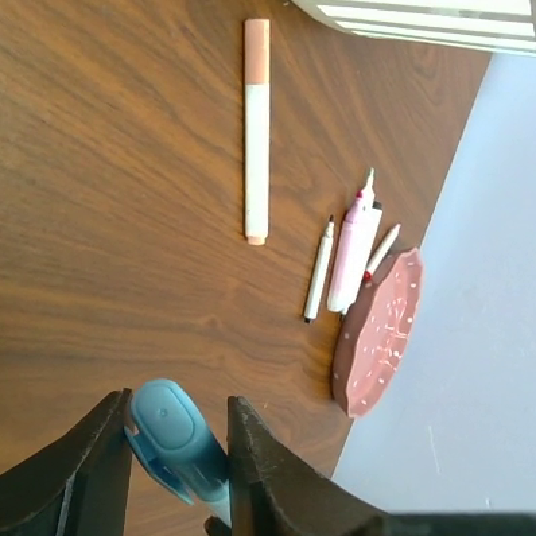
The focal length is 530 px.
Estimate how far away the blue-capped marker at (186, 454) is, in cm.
13.6
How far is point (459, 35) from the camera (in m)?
0.24
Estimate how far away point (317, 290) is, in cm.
42.4
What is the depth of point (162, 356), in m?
0.30
